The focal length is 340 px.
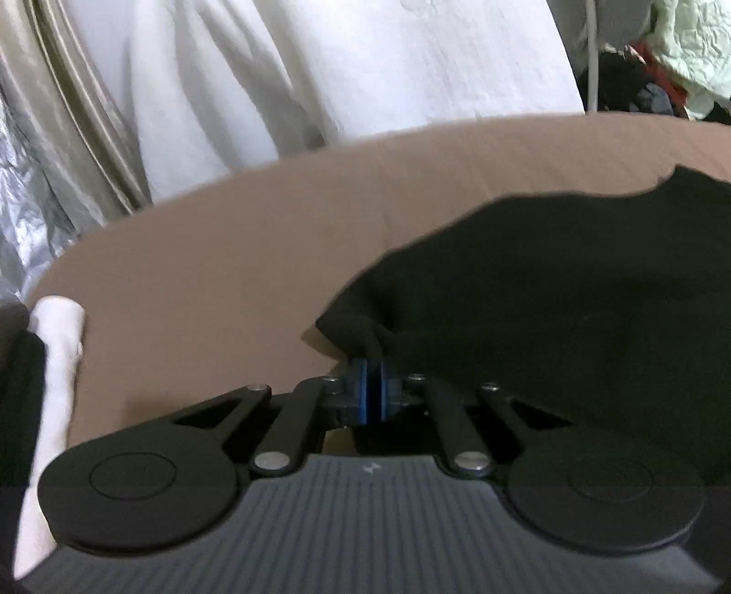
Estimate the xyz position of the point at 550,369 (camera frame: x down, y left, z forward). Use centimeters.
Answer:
(3.8, -8.0, 13.4)

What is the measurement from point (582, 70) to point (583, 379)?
81.1 cm

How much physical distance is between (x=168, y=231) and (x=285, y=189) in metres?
0.141

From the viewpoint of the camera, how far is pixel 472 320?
0.523 feet

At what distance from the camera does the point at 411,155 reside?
0.300m

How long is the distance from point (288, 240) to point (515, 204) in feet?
0.533

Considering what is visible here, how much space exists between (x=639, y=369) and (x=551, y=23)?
573mm

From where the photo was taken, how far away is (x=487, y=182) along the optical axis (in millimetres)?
247

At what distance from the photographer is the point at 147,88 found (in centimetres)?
44.2

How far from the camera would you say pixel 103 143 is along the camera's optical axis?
2.117 feet

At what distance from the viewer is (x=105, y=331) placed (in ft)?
0.748

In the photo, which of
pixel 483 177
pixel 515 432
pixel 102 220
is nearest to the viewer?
pixel 515 432

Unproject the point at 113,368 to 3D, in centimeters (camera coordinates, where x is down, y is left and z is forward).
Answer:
(6.5, 19.8, 19.6)

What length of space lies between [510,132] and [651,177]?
0.153m

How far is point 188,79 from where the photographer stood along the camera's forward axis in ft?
1.453

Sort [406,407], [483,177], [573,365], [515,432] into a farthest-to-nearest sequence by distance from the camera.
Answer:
[483,177]
[573,365]
[406,407]
[515,432]

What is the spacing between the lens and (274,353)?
0.590 ft

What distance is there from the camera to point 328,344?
0.575 ft

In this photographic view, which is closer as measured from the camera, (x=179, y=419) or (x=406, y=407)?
(x=179, y=419)

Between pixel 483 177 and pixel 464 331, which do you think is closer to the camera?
pixel 464 331

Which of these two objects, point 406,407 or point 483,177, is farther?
point 483,177

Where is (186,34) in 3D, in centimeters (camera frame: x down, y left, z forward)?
(-41.4, 30.8, 38.1)

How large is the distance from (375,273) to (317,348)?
0.051 meters
